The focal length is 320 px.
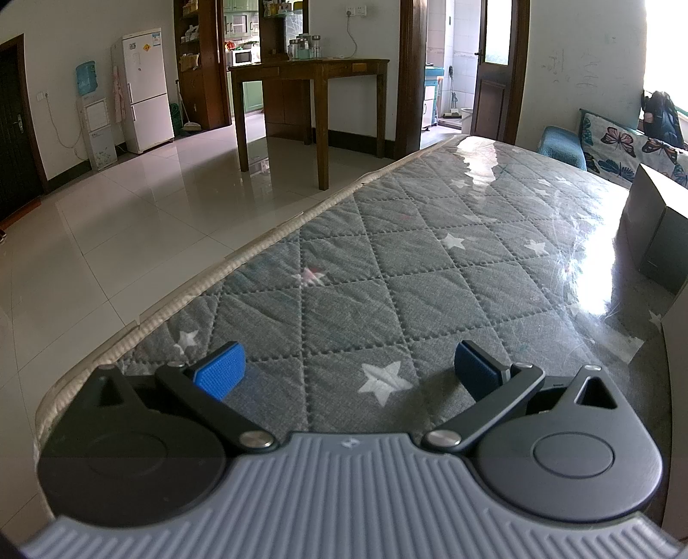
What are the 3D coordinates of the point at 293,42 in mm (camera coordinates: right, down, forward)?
(-426, -1637, 1871)

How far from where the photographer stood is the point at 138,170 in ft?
7.908

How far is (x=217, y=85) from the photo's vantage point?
316.4 cm

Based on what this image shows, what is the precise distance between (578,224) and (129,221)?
2143 mm

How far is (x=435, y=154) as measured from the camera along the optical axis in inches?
16.36

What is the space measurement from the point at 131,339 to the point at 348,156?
7.879 ft

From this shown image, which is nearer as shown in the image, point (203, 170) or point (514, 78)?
point (514, 78)

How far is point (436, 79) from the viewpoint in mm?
2862

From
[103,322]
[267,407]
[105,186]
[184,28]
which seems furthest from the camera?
[184,28]

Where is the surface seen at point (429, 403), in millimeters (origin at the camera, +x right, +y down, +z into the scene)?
(36, 63, 137)

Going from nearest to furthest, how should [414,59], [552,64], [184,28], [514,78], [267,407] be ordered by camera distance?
[267,407]
[552,64]
[514,78]
[414,59]
[184,28]

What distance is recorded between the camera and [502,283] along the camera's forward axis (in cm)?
20.4

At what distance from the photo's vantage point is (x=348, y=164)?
222.8 cm

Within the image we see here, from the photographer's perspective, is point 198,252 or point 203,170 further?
point 203,170

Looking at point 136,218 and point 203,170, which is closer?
point 136,218

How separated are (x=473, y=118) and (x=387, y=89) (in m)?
0.985

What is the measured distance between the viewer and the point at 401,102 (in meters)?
2.069

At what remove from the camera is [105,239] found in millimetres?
1483

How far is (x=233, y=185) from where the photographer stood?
197.9 centimetres

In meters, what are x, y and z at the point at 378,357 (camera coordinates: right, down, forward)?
(0.014, 0.045, 0.159)

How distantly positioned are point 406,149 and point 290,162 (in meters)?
0.880

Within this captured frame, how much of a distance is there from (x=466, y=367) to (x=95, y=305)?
1.506m

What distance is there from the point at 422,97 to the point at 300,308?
7.942 ft
